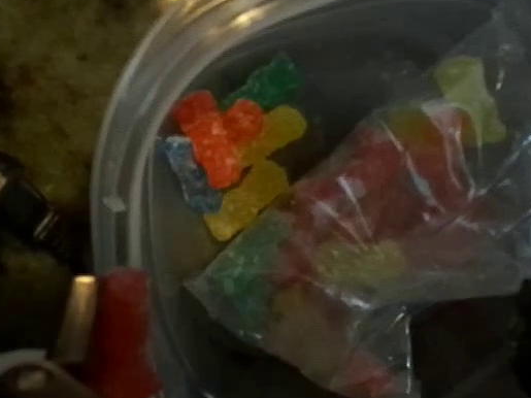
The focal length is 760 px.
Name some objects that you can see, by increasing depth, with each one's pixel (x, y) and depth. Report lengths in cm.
1. yellow gummy bear: [461, 80], 21.0 cm
2. red gummy bear: [441, 178], 21.2 cm
3. yellow gummy bear: [411, 126], 21.4 cm
4. red gummy bear: [361, 200], 22.0 cm
5. yellow gummy bear: [342, 264], 22.2 cm
6. red gummy bear: [244, 120], 22.3 cm
7. red gummy bear: [214, 152], 22.5 cm
8. green gummy bear: [275, 84], 22.5 cm
9. red gummy bear: [295, 261], 22.9 cm
10. yellow gummy bear: [285, 125], 23.0 cm
11. blue gummy bear: [197, 191], 23.3 cm
12. yellow gummy bear: [266, 179], 23.4 cm
13. green gummy bear: [240, 274], 23.4 cm

